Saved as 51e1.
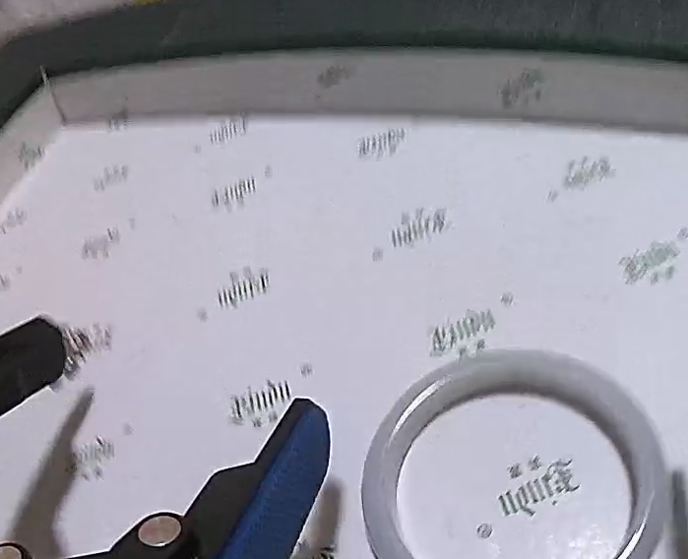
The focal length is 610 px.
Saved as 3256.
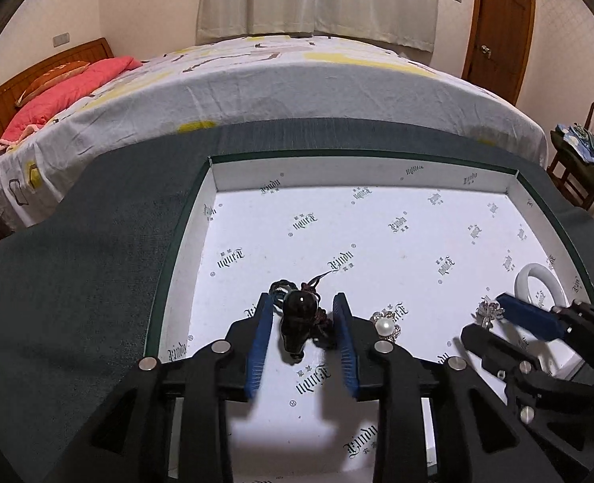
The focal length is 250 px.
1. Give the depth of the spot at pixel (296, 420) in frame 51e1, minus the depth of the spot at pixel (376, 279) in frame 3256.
-3.4 cm
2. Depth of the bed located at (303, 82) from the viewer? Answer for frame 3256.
32.9 cm
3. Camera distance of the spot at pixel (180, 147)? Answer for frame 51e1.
25.6 cm
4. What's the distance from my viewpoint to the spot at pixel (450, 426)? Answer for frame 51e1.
14.5 cm
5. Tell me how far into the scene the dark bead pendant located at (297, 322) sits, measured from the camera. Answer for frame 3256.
11.0 cm
